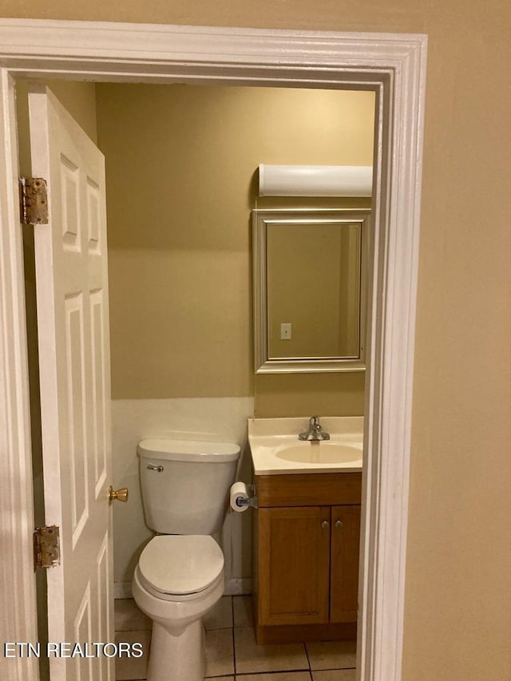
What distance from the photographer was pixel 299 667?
2.09 meters

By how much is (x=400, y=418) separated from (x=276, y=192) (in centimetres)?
152

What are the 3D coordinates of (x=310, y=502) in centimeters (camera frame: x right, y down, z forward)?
(22, 65, 207)

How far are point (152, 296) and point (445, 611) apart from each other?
171cm

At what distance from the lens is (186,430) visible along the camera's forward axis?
2.41m

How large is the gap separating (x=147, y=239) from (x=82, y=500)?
134cm

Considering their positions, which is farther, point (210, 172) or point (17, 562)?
point (210, 172)

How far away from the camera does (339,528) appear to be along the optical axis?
208 centimetres

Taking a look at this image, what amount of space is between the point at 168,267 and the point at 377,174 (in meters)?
1.49

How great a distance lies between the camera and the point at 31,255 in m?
1.22

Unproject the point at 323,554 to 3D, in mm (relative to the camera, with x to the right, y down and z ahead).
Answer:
(279, 875, 2100)

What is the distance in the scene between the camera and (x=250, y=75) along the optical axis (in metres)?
0.89

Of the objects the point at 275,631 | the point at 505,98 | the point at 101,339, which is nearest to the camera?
the point at 505,98

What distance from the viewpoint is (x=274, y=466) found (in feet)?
6.73

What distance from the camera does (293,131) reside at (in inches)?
88.9

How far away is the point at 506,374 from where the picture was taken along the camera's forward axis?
38.4 inches

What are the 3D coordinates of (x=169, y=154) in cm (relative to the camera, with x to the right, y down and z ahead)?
(-38, -81, 225)

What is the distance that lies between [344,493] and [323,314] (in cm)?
79

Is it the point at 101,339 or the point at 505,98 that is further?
the point at 101,339

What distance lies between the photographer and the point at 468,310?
96 cm

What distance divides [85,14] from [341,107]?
5.32 feet

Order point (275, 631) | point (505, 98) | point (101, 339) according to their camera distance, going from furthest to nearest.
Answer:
point (275, 631) > point (101, 339) > point (505, 98)

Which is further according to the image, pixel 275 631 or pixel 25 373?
pixel 275 631
